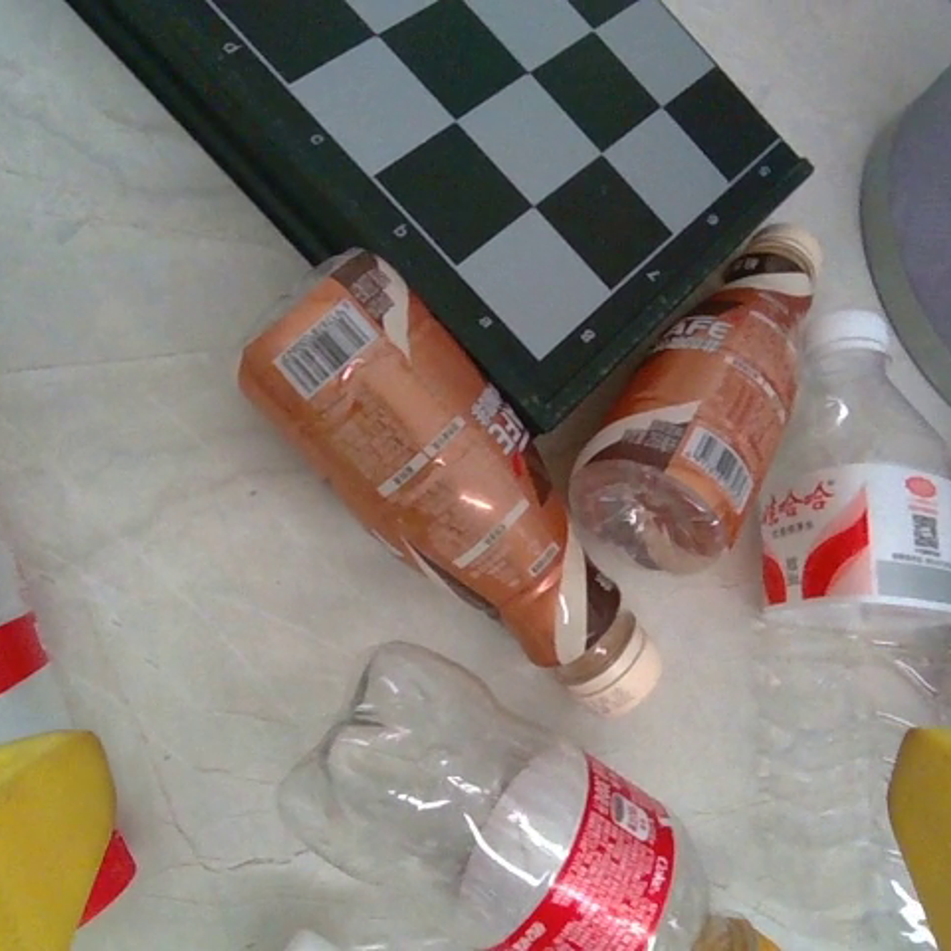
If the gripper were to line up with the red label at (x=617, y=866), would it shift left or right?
right
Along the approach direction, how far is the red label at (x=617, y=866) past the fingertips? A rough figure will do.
3 in
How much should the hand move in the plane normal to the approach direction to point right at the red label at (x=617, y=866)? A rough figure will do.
1 in to the right; 4 in down
